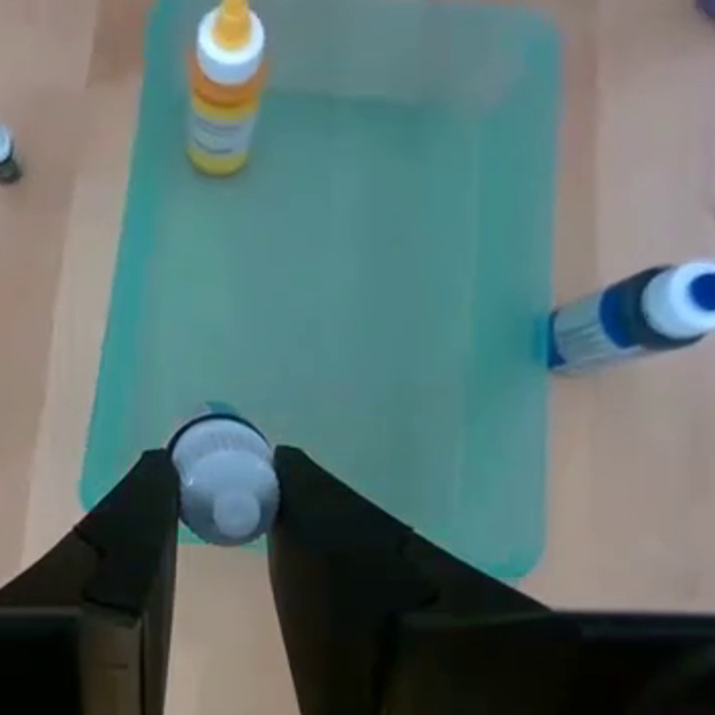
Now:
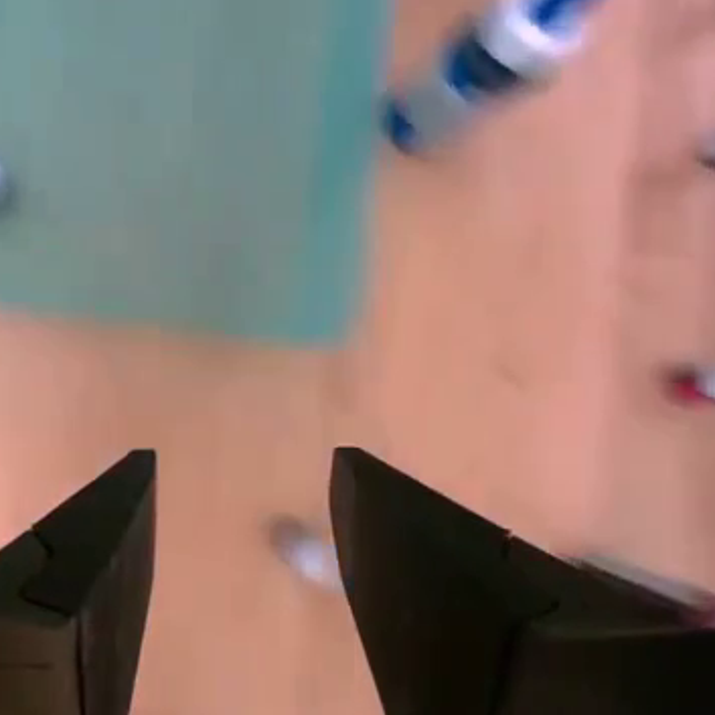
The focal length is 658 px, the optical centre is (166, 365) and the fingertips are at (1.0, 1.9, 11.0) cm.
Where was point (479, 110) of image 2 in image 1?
[630, 353]
